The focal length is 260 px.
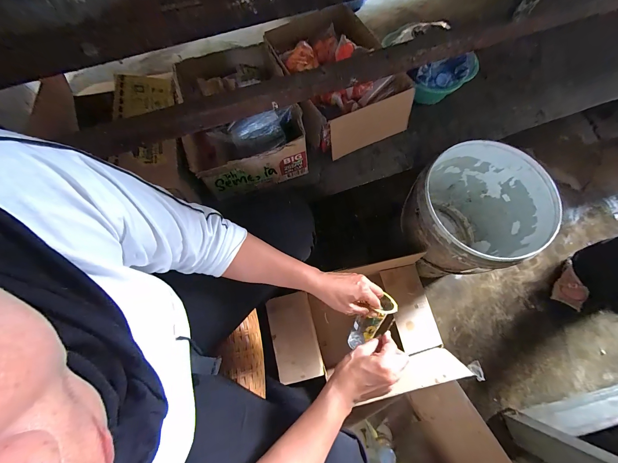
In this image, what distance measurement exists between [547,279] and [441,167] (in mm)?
586

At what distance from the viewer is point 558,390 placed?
79.5 centimetres

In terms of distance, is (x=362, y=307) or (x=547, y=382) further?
(x=547, y=382)

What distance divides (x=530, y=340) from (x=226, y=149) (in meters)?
1.076

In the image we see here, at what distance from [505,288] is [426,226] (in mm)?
522

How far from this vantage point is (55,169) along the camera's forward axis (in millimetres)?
189

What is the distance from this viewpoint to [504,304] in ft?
2.886

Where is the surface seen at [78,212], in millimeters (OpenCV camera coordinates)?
(-175, -14, 201)

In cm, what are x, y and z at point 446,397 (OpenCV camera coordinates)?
(34.4, 41.7, 66.2)

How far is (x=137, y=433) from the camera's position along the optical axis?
20.0 centimetres

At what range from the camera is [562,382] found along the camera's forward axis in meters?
0.801

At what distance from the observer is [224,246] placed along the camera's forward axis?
1.374 ft

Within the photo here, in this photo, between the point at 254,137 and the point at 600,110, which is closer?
the point at 254,137

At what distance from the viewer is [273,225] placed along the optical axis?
72.1 centimetres

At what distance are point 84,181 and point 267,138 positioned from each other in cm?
45.8

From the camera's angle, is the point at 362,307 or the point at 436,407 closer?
the point at 362,307

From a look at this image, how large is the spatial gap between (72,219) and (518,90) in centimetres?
99.0

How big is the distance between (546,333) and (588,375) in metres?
0.165

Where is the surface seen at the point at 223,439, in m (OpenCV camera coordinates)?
(-0.121, 0.296, 0.376)

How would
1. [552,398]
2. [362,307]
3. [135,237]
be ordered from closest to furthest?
[135,237] → [362,307] → [552,398]

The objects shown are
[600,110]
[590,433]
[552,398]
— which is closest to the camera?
[590,433]

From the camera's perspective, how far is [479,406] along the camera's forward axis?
31.39 inches

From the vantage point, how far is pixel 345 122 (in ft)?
2.045
